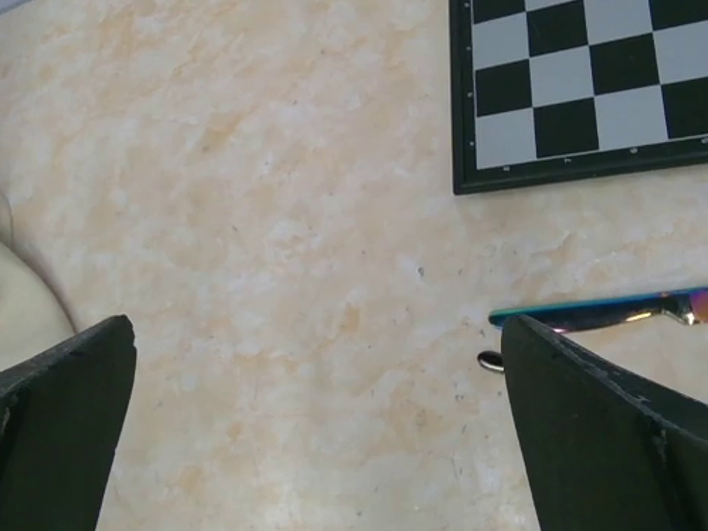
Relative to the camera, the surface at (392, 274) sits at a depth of 41.0 centimetres.
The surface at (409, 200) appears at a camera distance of 42.0 centimetres.
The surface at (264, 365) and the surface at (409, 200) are 15.2 centimetres apart.
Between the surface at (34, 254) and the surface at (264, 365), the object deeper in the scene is the surface at (34, 254).
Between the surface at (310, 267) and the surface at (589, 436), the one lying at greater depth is the surface at (310, 267).
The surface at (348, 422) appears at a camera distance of 39.5 centimetres.
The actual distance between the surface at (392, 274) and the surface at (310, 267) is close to 6.3 centimetres.
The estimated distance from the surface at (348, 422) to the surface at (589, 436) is 30.5 centimetres.
